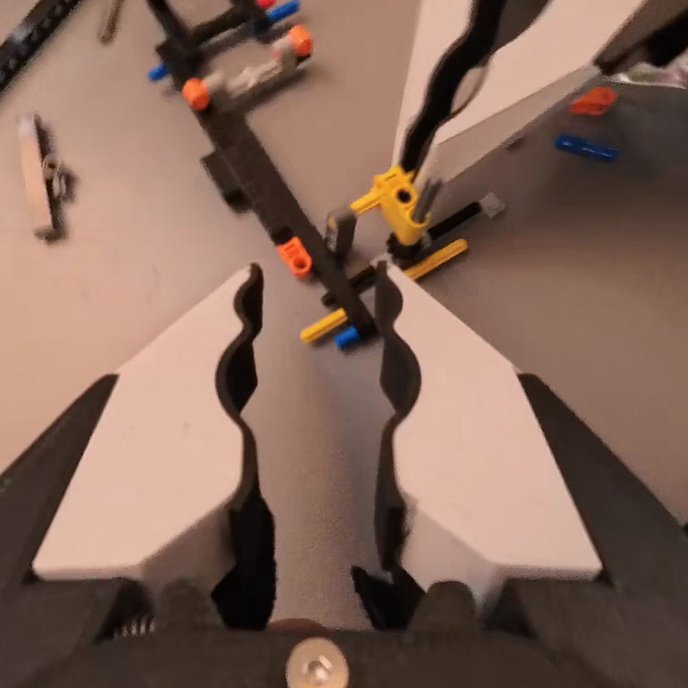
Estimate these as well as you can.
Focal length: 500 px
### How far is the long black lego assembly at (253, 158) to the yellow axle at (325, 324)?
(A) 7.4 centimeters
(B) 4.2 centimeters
(A)

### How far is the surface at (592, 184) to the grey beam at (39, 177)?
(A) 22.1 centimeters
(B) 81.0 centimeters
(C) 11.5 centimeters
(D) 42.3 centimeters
(A)

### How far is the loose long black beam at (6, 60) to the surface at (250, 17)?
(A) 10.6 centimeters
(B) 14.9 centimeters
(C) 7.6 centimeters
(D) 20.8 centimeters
(A)

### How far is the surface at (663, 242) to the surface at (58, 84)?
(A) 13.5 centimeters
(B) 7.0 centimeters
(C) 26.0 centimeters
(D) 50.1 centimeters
(C)

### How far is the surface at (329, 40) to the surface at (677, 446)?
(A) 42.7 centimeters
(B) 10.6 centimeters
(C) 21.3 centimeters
(C)

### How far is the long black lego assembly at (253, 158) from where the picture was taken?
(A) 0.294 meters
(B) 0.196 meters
(B)

